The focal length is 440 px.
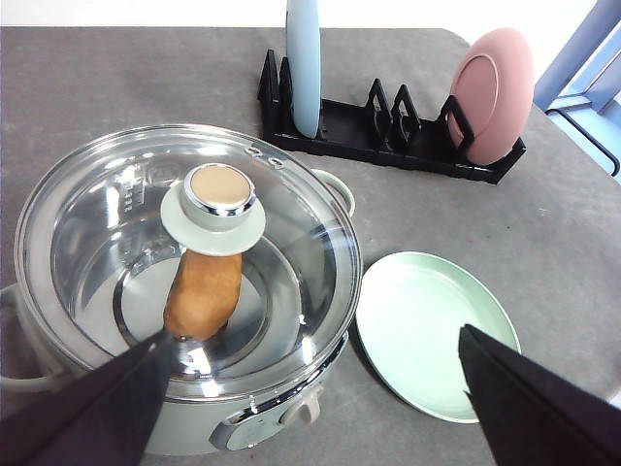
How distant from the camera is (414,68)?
93.3 centimetres

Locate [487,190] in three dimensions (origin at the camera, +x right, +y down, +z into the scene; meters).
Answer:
(0.283, -0.072, 0.738)

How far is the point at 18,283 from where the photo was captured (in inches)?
10.46

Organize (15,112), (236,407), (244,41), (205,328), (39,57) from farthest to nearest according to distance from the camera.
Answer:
(244,41) → (39,57) → (15,112) → (205,328) → (236,407)

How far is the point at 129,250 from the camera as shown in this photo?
0.404m

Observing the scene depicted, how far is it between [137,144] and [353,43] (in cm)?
67.7

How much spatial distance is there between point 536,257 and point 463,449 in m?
0.341

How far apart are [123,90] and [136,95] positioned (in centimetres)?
1.8

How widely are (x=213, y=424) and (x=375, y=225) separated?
380 millimetres

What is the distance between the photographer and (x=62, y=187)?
0.322 meters

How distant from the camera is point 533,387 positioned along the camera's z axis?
86mm

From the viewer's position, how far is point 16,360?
1.219ft

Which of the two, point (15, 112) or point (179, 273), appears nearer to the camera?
point (179, 273)

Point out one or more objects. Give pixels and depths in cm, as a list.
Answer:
- potato (205,296): 34.1 cm

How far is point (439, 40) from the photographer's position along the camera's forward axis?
1.067m

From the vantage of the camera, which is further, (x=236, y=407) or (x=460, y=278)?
(x=460, y=278)

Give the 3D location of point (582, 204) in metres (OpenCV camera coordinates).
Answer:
(0.480, -0.053, 0.804)

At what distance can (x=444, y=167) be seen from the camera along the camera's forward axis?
0.717m
